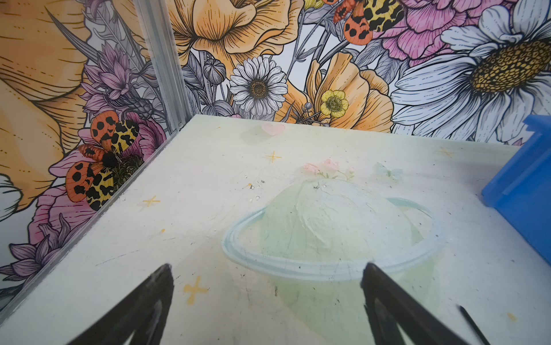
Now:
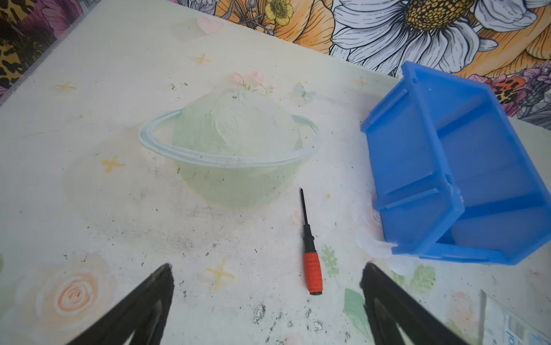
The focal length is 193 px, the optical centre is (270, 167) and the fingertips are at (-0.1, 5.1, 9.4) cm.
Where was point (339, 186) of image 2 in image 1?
[516, 295]
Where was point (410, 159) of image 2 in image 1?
out of view
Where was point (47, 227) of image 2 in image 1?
out of view
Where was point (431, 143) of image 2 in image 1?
out of view
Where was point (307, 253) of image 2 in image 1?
out of view
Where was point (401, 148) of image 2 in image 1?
out of view
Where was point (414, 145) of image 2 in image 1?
out of view
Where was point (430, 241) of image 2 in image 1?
out of view
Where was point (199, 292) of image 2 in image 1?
out of view
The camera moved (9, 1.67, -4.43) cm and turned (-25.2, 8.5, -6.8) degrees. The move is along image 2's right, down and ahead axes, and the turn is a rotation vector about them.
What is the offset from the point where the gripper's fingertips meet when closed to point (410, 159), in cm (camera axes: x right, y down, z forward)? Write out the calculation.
Match in image 1: out of view, so can't triangulate
Depth ~ 25.3 cm
Right of the camera ~ 18.4 cm
Down from the camera ~ -0.9 cm
Offset = (right, down, depth) - fingertips = (18.4, -0.9, 25.3) - (-0.1, 5.1, 9.4) = (18.5, -6.0, 15.9) cm
Is that point where the fingertips would close? no
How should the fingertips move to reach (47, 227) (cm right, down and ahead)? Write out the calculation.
Match in image 1: out of view, so can't triangulate
Depth ~ 20.5 cm
Right of the camera ~ -23.7 cm
Down from the camera ~ 6.0 cm
Offset = (right, down, depth) - fingertips = (-23.7, 6.0, 20.5) - (-0.1, 5.1, 9.4) = (-23.6, 0.9, 11.1) cm
Is that point where the fingertips would close? no
